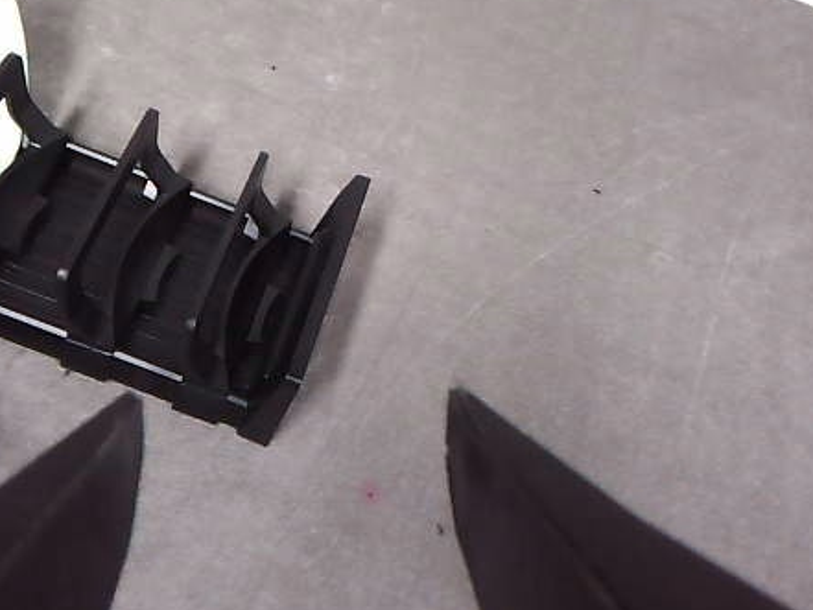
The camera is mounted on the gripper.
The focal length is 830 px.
* **lateral correction for the black dish rack at (150, 262):** Left.
* **forward fingertip travel left to the black dish rack at (150, 262):** 29.0 centimetres.
